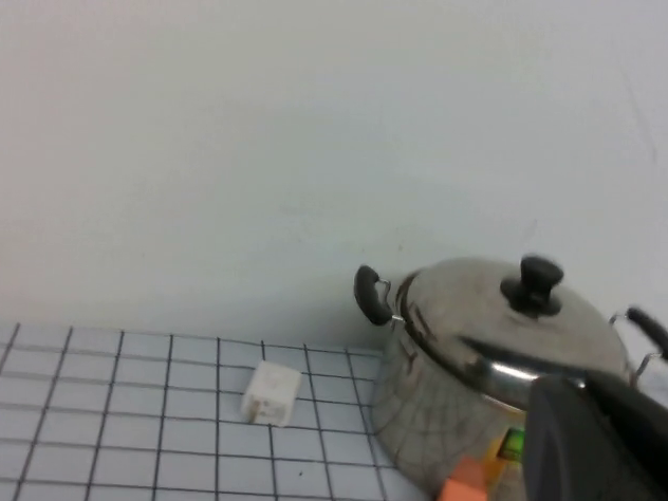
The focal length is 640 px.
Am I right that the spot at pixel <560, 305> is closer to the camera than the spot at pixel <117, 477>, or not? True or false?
false
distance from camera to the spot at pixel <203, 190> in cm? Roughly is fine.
62 cm
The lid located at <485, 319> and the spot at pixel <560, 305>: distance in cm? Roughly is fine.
8 cm
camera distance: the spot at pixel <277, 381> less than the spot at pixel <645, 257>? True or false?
true
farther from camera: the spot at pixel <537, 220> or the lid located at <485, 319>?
the spot at pixel <537, 220>
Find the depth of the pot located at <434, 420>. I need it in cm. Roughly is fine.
53 cm
